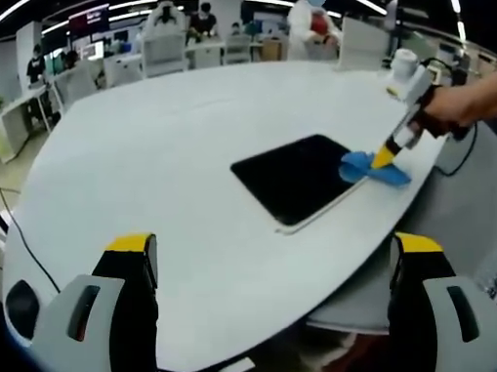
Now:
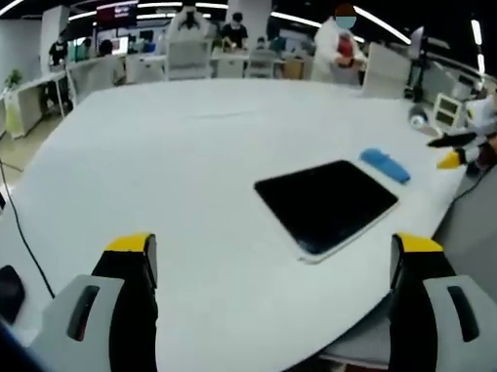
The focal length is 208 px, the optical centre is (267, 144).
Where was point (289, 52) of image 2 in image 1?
[266, 34]
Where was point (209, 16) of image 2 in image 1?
[182, 8]
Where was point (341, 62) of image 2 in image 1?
[316, 39]
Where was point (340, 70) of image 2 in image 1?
[316, 47]
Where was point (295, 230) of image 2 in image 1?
[272, 205]
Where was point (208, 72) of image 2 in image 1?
[185, 64]
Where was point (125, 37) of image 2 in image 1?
[100, 41]
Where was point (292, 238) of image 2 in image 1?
[269, 212]
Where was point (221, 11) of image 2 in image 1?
[193, 1]
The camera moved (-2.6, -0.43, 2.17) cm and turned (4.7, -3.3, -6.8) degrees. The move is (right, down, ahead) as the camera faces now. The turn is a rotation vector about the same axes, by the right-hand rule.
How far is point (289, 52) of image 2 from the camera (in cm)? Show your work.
Same point in image 1: (266, 34)
Lens distortion: too large to triangulate
Depth by eye ≈ 532.2 cm
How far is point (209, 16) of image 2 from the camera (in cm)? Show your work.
Same point in image 1: (182, 8)
Lens distortion: too large to triangulate
Depth by eye ≈ 506.1 cm
